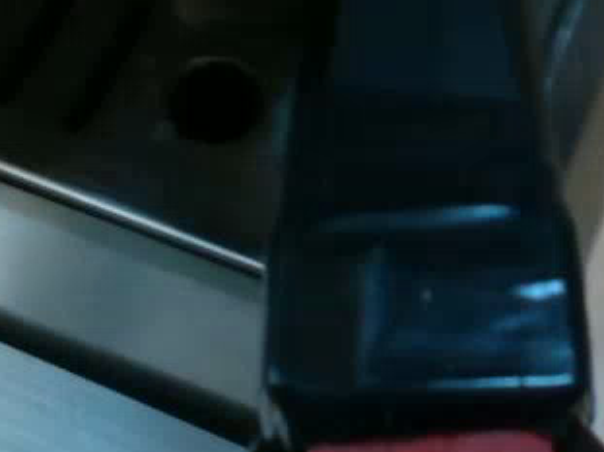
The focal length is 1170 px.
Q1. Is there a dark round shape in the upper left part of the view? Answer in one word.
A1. Yes

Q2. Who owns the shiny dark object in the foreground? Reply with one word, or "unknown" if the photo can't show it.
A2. Unknown

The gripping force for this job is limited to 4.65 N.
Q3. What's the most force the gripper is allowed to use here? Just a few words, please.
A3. 4.65 N

Q4. Is the spot at column 601, row 429 less than 600 mm out from the lens?
A4. yes

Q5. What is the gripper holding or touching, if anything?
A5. The view is too dark and blurry to tell whether the gripper is holding or touching anything.

Q6. Where along the depth axis is the spot at column 84, row 4, counting from the camera?
A6. 244 mm

Q7. For the spot at column 35, row 229 and the dark handle @ column 414, row 154, whose distance to the camera is larger?
A7. the spot at column 35, row 229

